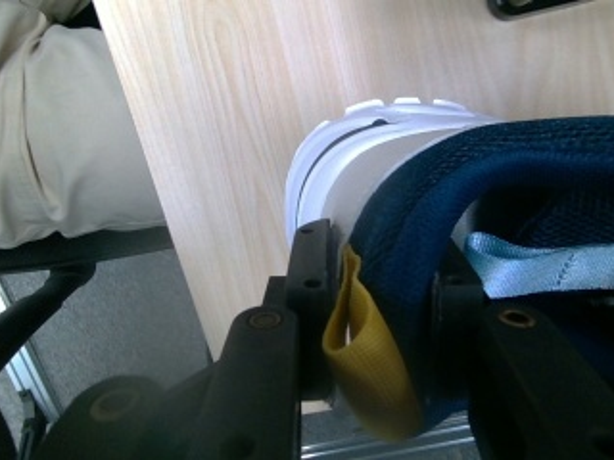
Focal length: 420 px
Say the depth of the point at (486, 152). About 80 mm.
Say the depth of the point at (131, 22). About 265 mm.
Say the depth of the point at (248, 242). About 295 mm.
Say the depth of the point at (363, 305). About 73 mm.
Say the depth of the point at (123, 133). About 373 mm.
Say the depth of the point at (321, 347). About 77 mm.
